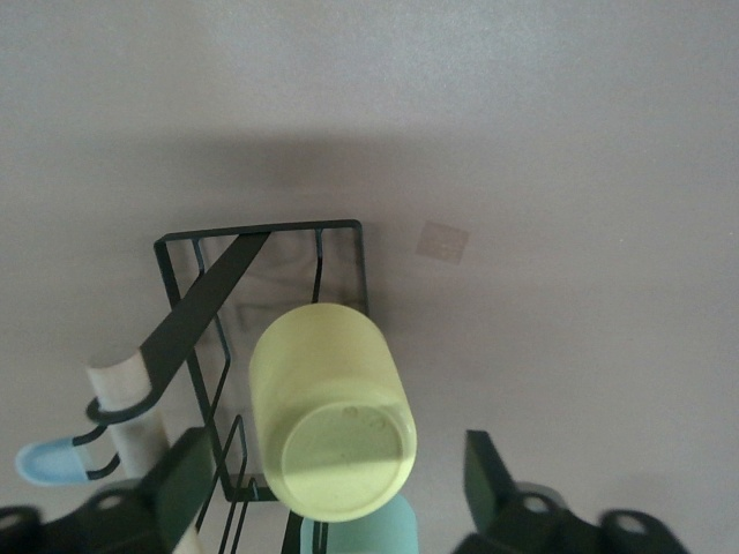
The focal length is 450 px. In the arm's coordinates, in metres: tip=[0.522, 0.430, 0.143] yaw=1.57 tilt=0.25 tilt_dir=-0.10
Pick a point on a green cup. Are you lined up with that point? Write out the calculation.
Green cup: pixel (360, 534)
Where the gripper would land: (342, 441)
Error right in the picture ≈ 0.003 m
Error up in the picture ≈ -0.107 m
Picture right, in the arm's axes = (cos(yaw), sin(yaw)) = (cos(1.57), sin(1.57)) = (0.001, 1.000)
Picture up, in the arm's axes = (-sin(yaw), cos(yaw)) = (-1.000, 0.001)
Move = error right × picture right + error up × picture up = 0.003 × (0.001, 1.000) + (-0.107) × (-1.000, 0.001) = (0.107, 0.003) m
New position = tip + move = (0.522, 0.430) + (0.107, 0.003) = (0.629, 0.433) m
Length of the move = √(0.107² + 0.003²) = 0.107 m
Lined up (within 0.02 m)? 0.107 ≥ 0.02, so no
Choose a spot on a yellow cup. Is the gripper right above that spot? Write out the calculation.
Yellow cup: pixel (329, 416)
Where the gripper would land: (342, 441)
Error right in the picture ≈ -0.004 m
Error up in the picture ≈ 0.012 m
Picture right, in the arm's axes = (cos(yaw), sin(yaw)) = (cos(1.57), sin(1.57)) = (0.001, 1.000)
Picture up, in the arm's axes = (-sin(yaw), cos(yaw)) = (-1.000, 0.001)
Move = error right × picture right + error up × picture up = -0.004 × (0.001, 1.000) + 0.012 × (-1.000, 0.001) = (-0.012, -0.004) m
New position = tip + move = (0.522, 0.430) + (-0.012, -0.004) = (0.510, 0.426) m
Length of the move = √((-0.012)² + (-0.004)²) = 0.013 m
Lined up (within 0.02 m)? 0.013 < 0.02, so yes
